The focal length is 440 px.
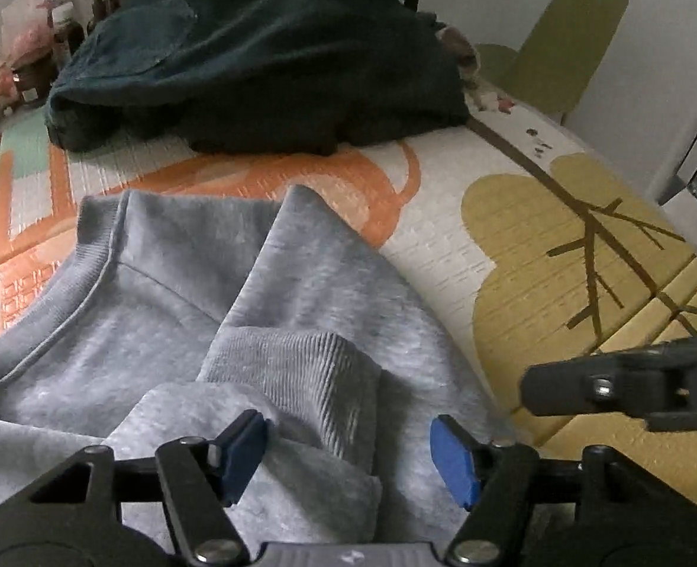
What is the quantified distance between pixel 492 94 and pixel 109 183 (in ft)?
1.444

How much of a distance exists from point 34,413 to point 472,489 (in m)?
0.234

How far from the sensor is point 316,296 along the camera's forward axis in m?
0.214

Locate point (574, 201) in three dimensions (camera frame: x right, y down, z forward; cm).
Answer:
(20.3, -7.6, 35.8)

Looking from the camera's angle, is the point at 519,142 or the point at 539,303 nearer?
the point at 539,303

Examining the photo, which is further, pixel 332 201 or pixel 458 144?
pixel 458 144

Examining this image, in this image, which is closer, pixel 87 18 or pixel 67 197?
pixel 67 197

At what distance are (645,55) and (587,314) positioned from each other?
51.23 inches

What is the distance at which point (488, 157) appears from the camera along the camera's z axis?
0.383m

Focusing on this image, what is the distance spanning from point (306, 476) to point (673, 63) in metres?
1.508

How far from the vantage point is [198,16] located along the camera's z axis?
0.346m

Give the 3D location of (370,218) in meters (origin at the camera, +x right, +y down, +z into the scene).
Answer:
(0.016, -0.047, 0.319)

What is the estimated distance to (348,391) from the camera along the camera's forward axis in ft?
0.537

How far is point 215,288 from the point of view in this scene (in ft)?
0.825

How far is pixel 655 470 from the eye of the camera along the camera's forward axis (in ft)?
0.680

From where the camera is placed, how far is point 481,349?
0.257 metres

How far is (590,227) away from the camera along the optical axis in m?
0.339

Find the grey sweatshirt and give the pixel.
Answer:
(207,310)
